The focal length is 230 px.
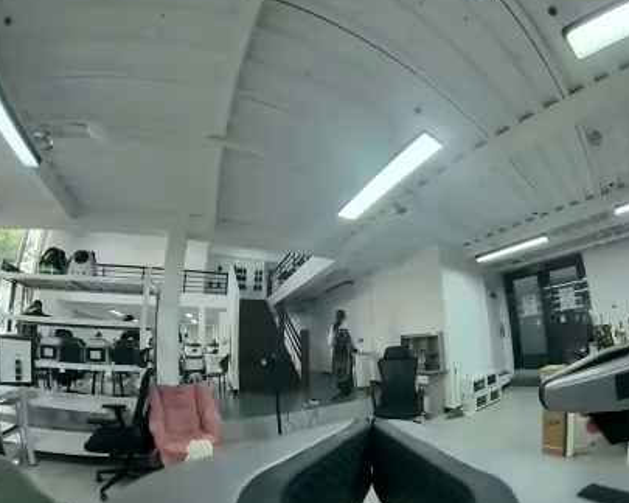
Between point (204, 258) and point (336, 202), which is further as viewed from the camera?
point (204, 258)

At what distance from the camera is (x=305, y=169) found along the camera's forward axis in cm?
239.5

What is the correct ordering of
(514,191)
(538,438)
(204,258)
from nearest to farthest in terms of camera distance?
(538,438)
(514,191)
(204,258)

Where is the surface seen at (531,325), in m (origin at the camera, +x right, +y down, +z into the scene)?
(4.602, 1.400, 3.510)

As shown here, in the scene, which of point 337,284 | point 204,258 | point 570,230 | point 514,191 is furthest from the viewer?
point 204,258

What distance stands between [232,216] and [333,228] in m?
1.395

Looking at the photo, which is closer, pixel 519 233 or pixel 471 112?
pixel 471 112

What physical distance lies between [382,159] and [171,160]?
2002 mm

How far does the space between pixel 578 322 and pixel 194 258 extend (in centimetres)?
1107.7

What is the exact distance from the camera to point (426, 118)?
1681 millimetres

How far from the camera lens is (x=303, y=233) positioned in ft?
11.976

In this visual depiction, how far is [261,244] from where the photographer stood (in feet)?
11.263

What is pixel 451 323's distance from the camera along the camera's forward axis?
123.67 inches

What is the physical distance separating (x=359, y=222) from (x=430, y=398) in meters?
2.816

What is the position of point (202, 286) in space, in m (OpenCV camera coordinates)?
(-4.085, 1.143, 8.433)

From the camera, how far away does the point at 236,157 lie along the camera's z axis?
7.363ft

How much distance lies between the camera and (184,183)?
2.558 meters

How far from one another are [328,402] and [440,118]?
3.818 metres

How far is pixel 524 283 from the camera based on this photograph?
3.881m

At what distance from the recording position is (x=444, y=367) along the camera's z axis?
2906 millimetres

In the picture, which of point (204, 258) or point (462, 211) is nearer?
point (462, 211)

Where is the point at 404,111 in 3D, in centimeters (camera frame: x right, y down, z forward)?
(63.2, -111.0, 165.3)

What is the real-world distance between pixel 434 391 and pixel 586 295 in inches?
147.09
